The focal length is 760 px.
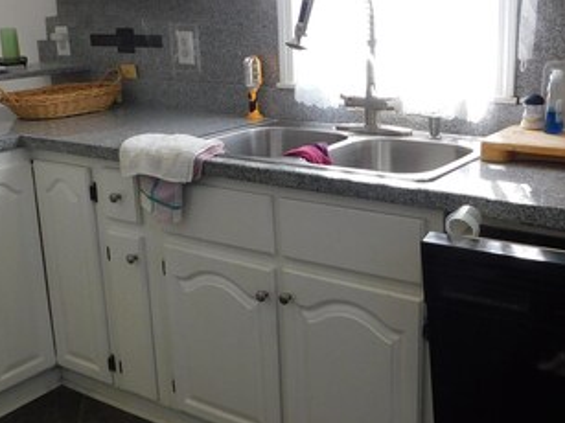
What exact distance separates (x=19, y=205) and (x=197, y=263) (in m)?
0.70

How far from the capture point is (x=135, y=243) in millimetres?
2198

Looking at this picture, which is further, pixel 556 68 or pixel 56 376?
pixel 56 376

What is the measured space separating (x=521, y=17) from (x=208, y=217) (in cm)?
96

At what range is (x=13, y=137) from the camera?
7.73 feet

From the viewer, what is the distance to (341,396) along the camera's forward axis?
6.17 ft

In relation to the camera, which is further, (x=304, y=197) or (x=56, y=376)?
(x=56, y=376)

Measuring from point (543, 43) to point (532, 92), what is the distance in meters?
0.13

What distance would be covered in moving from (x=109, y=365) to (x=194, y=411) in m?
0.36

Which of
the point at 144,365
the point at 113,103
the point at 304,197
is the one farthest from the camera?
the point at 113,103

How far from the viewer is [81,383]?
2607 millimetres

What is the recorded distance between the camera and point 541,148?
1.72m

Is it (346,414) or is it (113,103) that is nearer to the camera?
(346,414)

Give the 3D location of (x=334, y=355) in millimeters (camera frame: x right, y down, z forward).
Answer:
(127, 351, 1855)

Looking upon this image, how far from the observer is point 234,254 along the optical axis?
1976mm

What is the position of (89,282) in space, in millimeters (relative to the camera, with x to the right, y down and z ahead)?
(-593, 218, 2377)

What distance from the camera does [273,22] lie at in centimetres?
245

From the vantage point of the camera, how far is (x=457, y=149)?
79.6 inches

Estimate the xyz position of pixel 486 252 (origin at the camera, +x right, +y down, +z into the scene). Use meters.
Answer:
(0.37, 0.08, 1.38)

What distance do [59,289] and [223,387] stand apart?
2.29ft

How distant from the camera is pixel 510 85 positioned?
200cm

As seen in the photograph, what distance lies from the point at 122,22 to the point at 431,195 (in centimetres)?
171

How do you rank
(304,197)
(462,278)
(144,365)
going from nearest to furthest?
1. (462,278)
2. (304,197)
3. (144,365)
